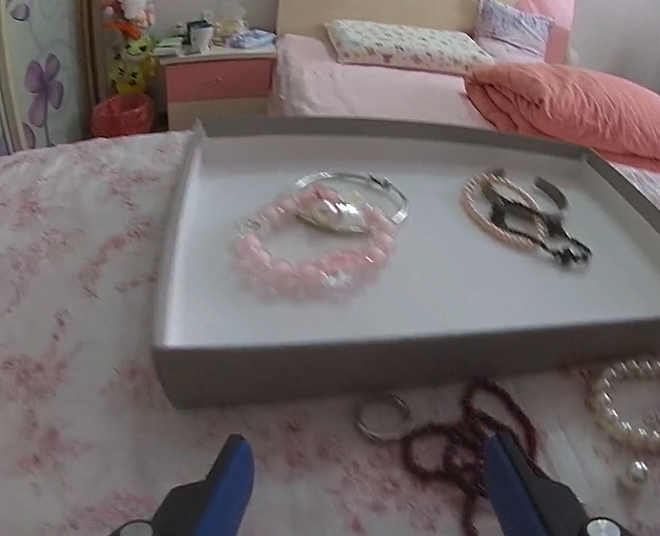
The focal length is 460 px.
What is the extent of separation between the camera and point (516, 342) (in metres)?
0.169

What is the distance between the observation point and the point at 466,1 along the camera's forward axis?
6.184ft

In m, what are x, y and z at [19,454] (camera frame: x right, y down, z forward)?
(-0.126, 0.068, 0.140)

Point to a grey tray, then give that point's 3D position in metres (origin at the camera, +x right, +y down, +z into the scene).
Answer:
[446,358], at (0.045, 0.034, 0.170)

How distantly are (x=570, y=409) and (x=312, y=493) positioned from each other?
121 millimetres

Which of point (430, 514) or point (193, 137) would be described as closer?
point (430, 514)

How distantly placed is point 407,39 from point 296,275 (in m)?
1.804

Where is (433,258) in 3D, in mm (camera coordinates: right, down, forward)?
(57, -6, 250)

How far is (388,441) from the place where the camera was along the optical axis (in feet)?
0.533

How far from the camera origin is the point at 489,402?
179 mm

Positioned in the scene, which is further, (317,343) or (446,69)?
(446,69)

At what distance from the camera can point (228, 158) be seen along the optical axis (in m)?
0.309

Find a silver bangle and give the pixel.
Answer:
(379, 190)

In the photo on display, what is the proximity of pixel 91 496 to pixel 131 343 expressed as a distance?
73 millimetres

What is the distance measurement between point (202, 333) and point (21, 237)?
0.160 meters

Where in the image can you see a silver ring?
[384,418]

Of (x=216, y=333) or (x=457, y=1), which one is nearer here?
(x=216, y=333)

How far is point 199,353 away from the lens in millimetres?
146

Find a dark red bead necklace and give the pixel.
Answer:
(462, 455)

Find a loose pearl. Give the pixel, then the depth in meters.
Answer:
(633, 477), 0.142 meters

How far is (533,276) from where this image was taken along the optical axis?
0.248 metres

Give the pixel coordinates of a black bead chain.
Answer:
(550, 233)

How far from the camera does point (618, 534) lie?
0.194 ft
